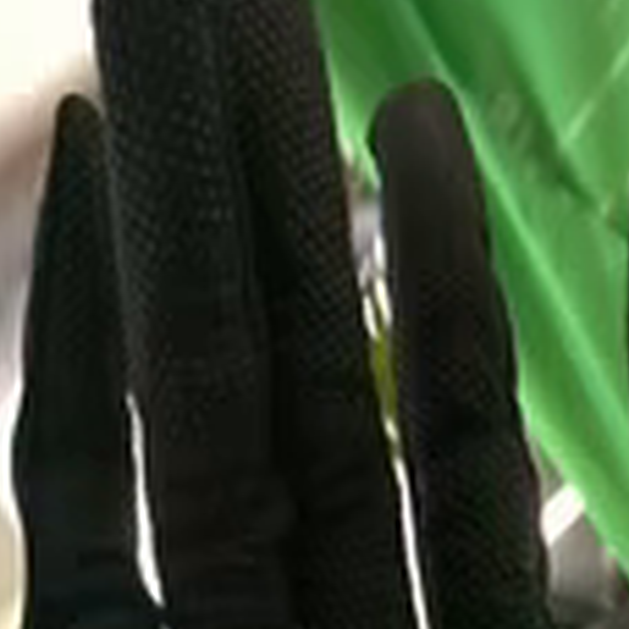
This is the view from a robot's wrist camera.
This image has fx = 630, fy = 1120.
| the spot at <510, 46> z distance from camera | 50.3 in. |
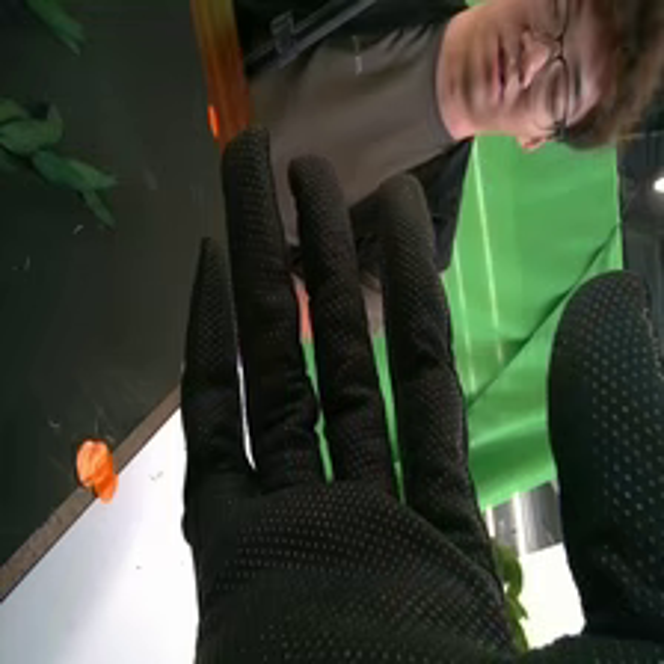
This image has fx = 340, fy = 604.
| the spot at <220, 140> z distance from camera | 14.5 in. |
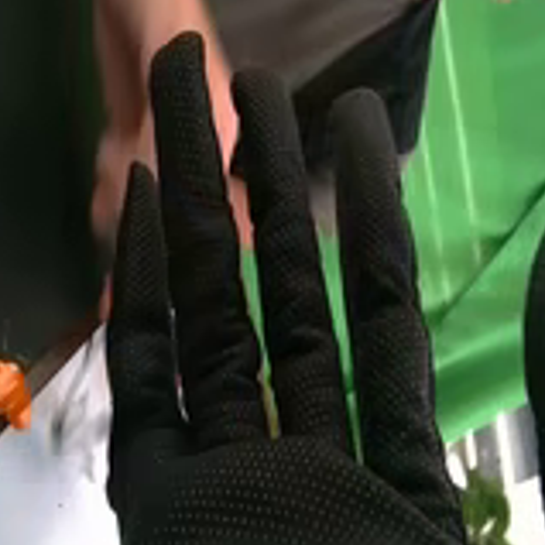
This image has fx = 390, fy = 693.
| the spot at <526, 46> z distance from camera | 51.3 in. |
